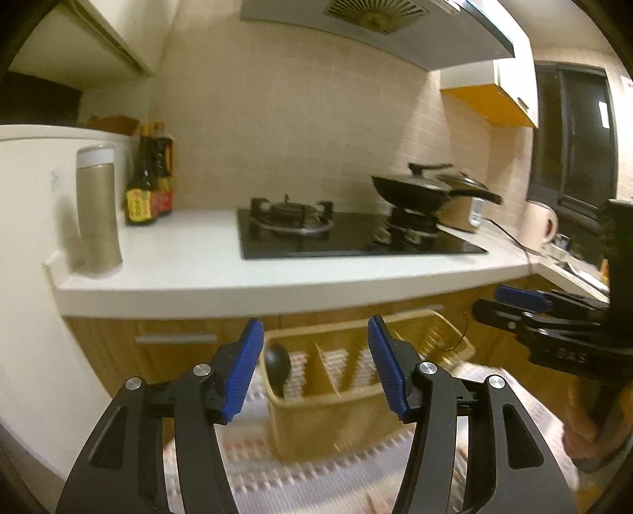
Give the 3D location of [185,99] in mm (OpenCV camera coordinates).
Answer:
(-452, -562, 609)

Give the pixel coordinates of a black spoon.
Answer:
[276,365]

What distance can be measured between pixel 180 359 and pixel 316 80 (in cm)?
96.0

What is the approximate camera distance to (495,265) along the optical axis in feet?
1.820

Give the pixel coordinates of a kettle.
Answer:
[537, 225]

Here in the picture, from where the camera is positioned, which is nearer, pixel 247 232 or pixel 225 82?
pixel 247 232

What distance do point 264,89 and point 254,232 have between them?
566mm

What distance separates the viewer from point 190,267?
35.2cm

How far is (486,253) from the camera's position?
0.647 m

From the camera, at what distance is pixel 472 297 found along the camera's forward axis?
0.579 m

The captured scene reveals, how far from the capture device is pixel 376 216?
887 millimetres

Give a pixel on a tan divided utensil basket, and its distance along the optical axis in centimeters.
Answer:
[347, 411], 15.5 centimeters

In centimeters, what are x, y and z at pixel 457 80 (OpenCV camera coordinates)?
(67.2, -86.9, 76.9)

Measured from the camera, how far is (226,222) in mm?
612

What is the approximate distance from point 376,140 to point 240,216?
650 mm

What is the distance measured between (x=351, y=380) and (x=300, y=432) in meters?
0.103

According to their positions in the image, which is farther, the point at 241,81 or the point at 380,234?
the point at 241,81

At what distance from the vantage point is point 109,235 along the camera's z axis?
272 mm

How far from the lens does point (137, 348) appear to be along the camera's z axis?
1.014ft

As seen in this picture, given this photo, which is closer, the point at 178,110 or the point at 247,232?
the point at 247,232
